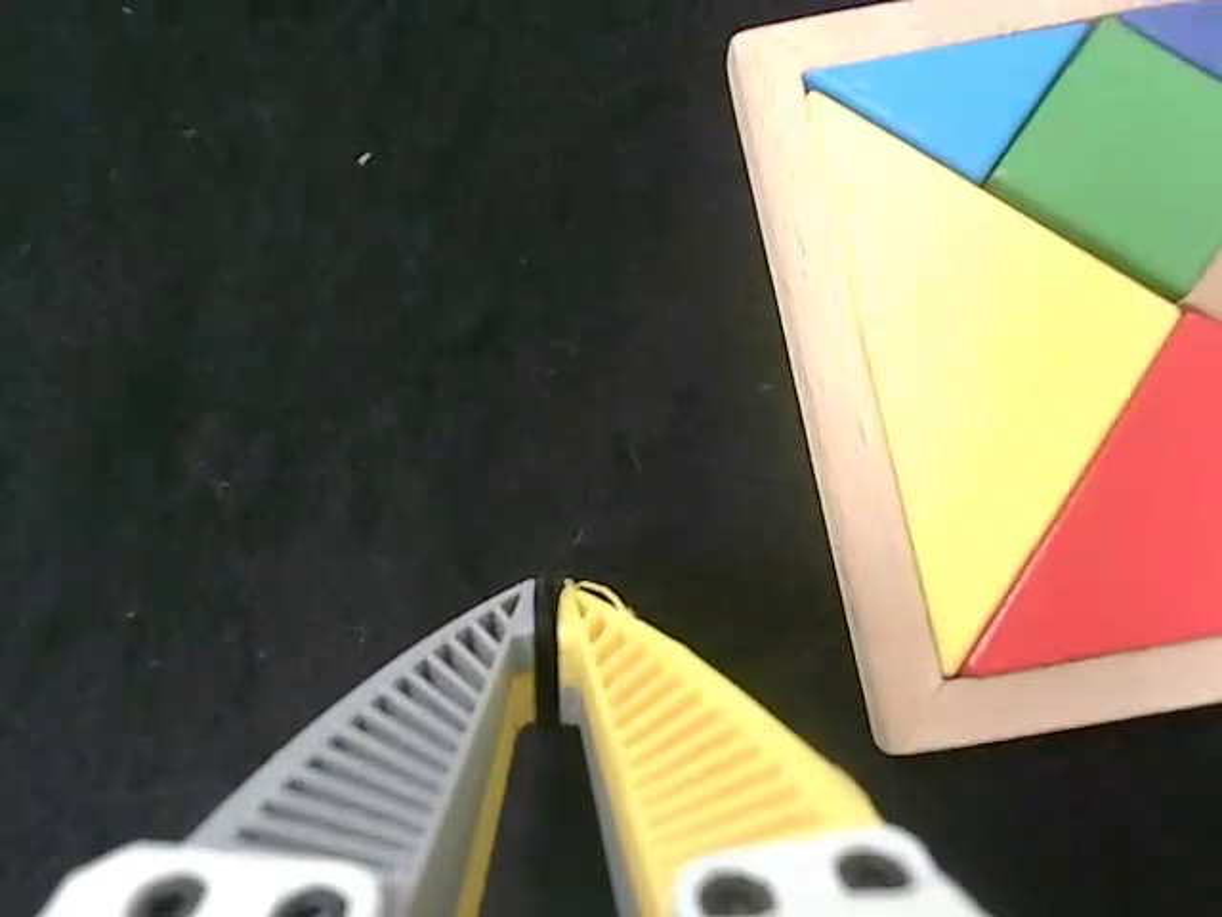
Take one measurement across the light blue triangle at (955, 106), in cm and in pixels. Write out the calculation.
Real size ≈ 2.3 cm
Edges: (945, 48), (968, 176)
Size in the image = √((968 − 945)² + (176 − 48)²) = 130 px
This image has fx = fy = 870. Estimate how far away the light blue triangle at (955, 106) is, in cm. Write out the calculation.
Distance from the camera = focal length × real size ÷ size in the image = 870 × 2.3 ÷ 130 = 15.4 cm
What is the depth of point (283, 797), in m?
0.082
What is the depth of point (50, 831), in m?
0.139
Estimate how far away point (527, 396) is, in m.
0.145
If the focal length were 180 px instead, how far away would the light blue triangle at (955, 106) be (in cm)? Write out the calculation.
Distance from the camera = focal length × real size ÷ size in the image = 180 × 2.3 ÷ 130 = 3.2 cm
